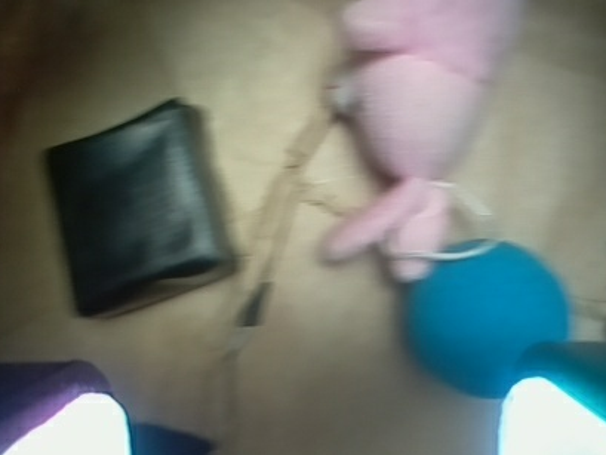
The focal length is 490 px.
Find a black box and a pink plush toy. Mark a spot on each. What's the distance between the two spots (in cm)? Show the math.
Black box: pixel (138, 206), depth ≈ 12.7 cm
Pink plush toy: pixel (425, 80), depth ≈ 11.6 cm
Offset across the image ≈ 7.8 cm
Depth offset = 12.7 − 11.6 = 1.1 cm
Distance = √(offset across the image² + depth offset²) = √(7.8² + 1.1²) = 7.9 cm
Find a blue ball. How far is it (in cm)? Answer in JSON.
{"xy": [483, 316], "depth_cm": 11.7}
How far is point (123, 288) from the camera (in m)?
0.126
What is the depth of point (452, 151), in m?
0.123
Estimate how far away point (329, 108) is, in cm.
14.8
